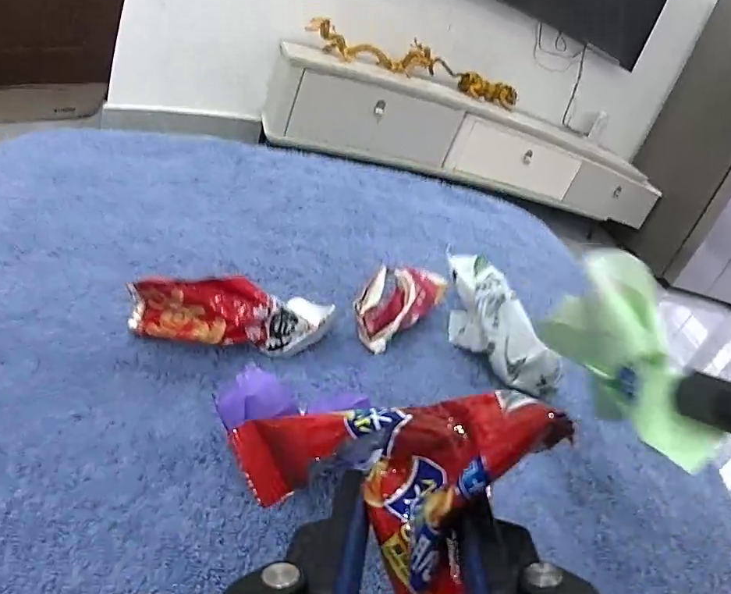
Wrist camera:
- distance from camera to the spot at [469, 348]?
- 0.299 m
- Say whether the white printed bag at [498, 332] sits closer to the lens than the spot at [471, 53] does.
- yes
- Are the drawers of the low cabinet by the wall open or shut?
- They are shut
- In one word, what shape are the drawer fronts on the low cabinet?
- Rectangular
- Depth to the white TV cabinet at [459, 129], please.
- 1.589 m
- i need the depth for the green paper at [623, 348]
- 0.171 m
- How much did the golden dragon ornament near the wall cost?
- Can't tell from the photo
